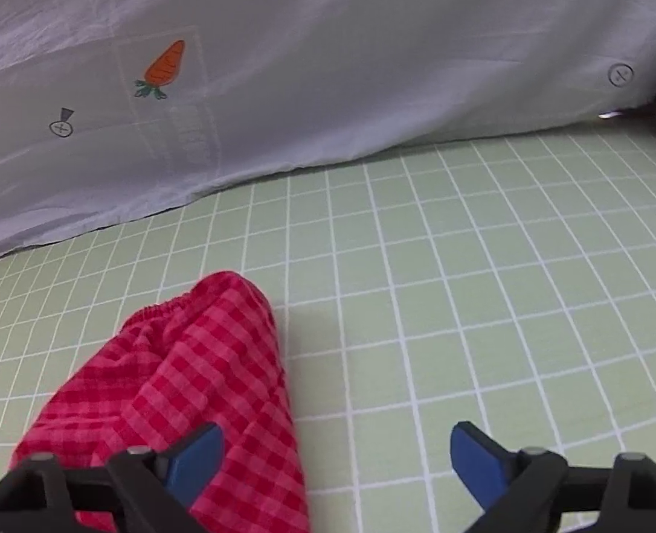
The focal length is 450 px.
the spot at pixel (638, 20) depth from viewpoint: 0.31m
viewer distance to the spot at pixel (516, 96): 0.40m
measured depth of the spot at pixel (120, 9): 0.31m
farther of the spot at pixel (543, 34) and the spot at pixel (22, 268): The spot at pixel (22, 268)
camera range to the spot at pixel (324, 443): 0.24m
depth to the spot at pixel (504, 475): 0.09m
